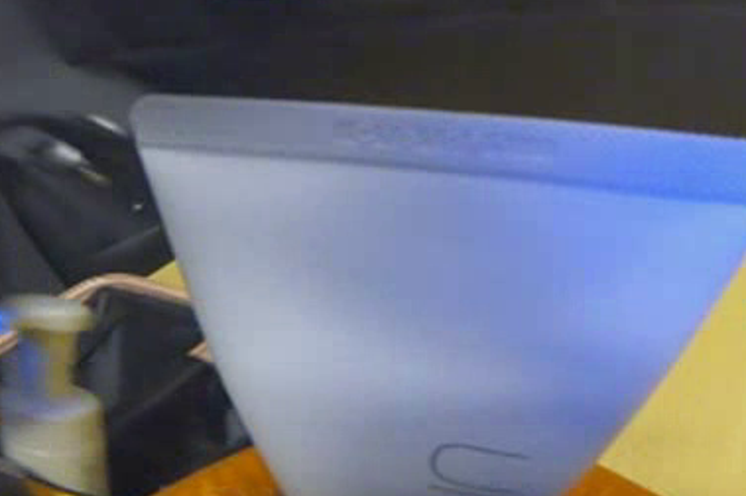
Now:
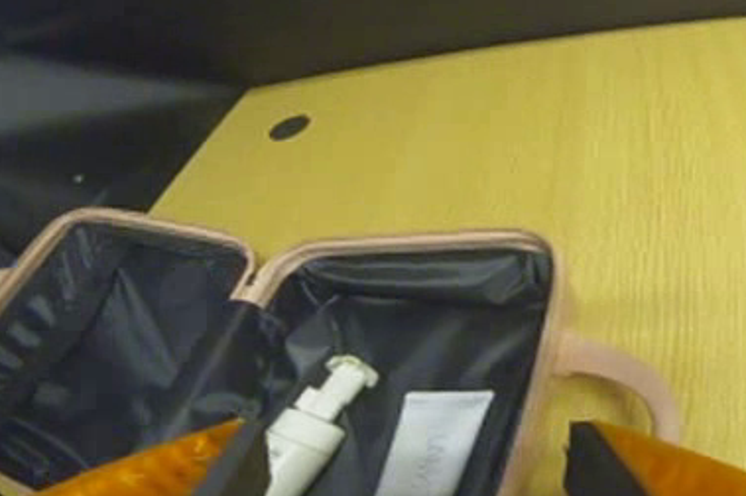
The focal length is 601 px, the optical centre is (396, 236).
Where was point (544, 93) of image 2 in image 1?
hidden
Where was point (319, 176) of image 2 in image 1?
hidden
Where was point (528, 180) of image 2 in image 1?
hidden
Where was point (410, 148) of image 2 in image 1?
hidden
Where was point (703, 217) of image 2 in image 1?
[719, 387]
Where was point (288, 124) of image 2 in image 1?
hidden
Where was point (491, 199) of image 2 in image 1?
hidden
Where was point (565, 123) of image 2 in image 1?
hidden
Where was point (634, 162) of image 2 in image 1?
hidden
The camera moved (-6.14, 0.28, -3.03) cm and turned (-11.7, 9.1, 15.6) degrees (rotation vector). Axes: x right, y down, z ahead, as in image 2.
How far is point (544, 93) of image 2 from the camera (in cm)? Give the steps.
Match in image 1: hidden, so can't triangulate
Estimated depth ≈ 55.8 cm
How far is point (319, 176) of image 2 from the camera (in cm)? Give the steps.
Match in image 1: hidden, so can't triangulate
Estimated depth ≈ 59.0 cm
